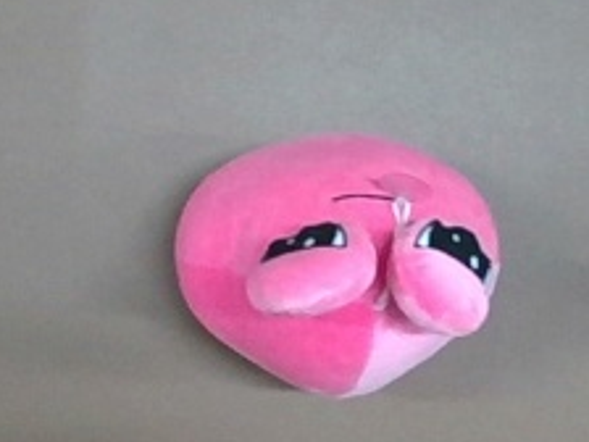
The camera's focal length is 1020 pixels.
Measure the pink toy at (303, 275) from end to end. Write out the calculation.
Real size ≈ 16.5 cm
Edge pixels: (212, 332), (462, 178)
Size in the image = √((462 − 212)² + (332 − 178)²) = 294 px
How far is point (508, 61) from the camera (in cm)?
67.2
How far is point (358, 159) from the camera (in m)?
0.556
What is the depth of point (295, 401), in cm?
67.5
